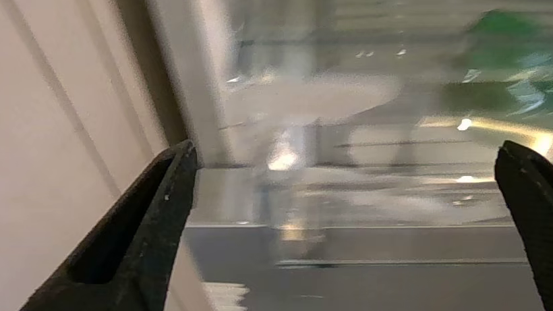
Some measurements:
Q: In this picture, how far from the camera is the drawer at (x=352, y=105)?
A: 350 millimetres
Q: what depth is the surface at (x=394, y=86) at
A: 343 millimetres
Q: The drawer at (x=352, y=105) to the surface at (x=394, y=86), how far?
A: 37 millimetres
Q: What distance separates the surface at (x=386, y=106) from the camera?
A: 349 millimetres
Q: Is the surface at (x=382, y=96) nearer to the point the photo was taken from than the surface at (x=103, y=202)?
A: yes
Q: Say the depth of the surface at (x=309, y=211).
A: 357 millimetres
